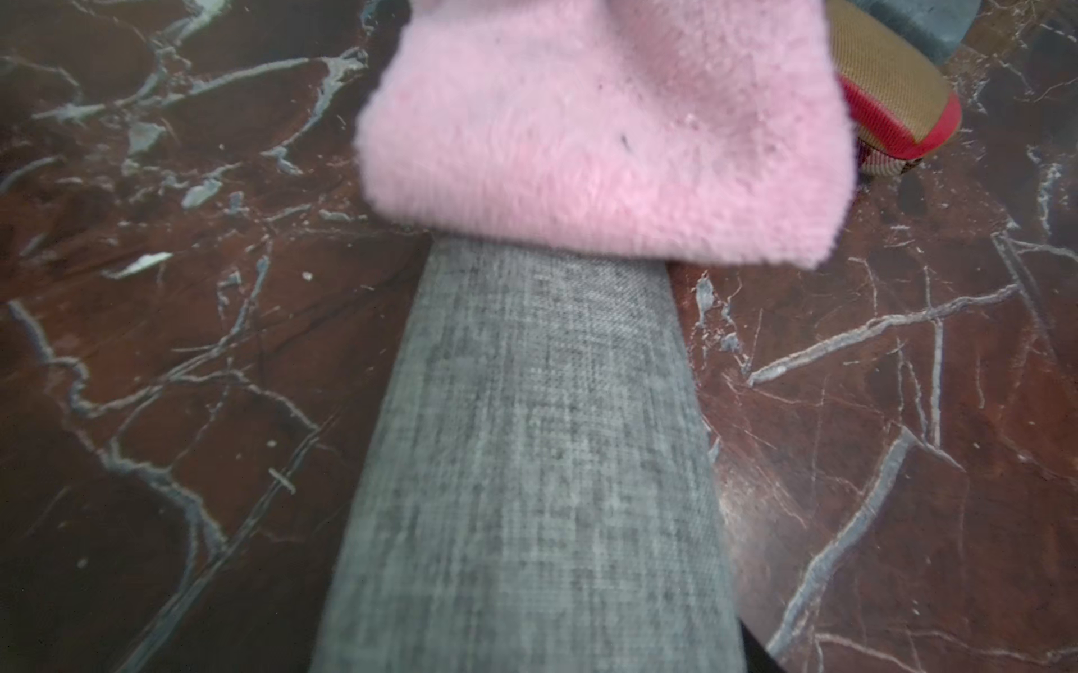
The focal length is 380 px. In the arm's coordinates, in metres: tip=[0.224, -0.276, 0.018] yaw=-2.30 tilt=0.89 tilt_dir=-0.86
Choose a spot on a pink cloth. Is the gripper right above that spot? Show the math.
Pink cloth: pixel (612, 127)
Spot straight below the gripper: (532, 544)
Offset right in the picture ≈ 0.009 m
Offset up in the picture ≈ 0.082 m
Picture right, in the arm's axes = (cos(yaw), sin(yaw)) = (cos(-2.30), sin(-2.30)) = (-0.666, -0.746)
Picture up, in the arm's axes = (-sin(yaw), cos(yaw)) = (0.746, -0.666)
Move = offset right · picture right + offset up · picture up = 0.009 · (-0.666, -0.746) + 0.082 · (0.746, -0.666) = (0.055, -0.061) m
Target = tip + move = (0.224, -0.276) + (0.055, -0.061) = (0.279, -0.337) m
Distance to move = √(0.055² + (-0.061)²) = 0.082 m
Lined up (within 0.02 m)? 0.082 ≥ 0.02, so no
